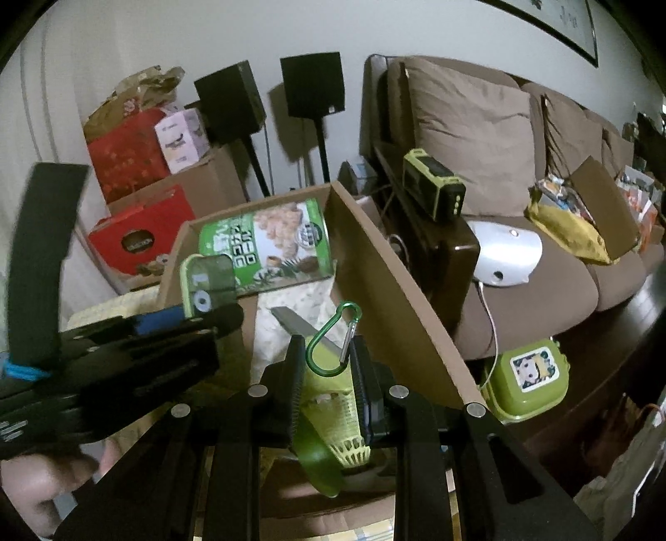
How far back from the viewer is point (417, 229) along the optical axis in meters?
0.458

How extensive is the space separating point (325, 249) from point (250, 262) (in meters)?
0.082

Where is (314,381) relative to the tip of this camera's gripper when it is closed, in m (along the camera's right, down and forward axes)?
(-0.011, 0.043, 0.054)

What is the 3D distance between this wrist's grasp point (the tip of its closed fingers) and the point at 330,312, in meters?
0.160

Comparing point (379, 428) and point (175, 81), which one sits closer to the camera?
point (379, 428)

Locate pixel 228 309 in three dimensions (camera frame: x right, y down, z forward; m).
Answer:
(-0.066, 0.022, 0.162)

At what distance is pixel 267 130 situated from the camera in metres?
0.868

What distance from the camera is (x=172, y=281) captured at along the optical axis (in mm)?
246

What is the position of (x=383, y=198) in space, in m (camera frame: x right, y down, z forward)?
(0.172, -0.236, 0.736)

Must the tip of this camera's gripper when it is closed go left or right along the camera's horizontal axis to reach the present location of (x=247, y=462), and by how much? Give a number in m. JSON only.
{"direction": "left", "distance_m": 0.020}

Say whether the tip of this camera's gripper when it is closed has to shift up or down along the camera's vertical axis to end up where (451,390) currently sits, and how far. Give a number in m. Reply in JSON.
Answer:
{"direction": "down", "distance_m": 0.038}

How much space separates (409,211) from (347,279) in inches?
10.03

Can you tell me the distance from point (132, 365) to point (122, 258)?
28.75 inches

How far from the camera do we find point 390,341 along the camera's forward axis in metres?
0.243

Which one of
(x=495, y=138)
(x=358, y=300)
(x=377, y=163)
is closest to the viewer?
(x=358, y=300)

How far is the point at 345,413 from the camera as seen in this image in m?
0.167

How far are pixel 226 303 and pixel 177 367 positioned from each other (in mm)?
87

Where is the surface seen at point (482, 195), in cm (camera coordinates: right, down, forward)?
(48.3, -25.0, 66.2)

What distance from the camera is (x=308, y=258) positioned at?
0.275 meters

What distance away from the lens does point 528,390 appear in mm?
427

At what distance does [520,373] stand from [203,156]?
1.014m

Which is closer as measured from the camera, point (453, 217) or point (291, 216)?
point (291, 216)

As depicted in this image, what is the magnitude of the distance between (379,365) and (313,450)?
0.138 meters

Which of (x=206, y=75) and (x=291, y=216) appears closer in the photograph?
(x=291, y=216)

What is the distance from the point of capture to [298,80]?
0.617 metres

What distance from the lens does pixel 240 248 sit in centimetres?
26.5

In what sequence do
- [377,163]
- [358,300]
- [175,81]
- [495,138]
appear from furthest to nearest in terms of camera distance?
[377,163] > [495,138] > [175,81] > [358,300]
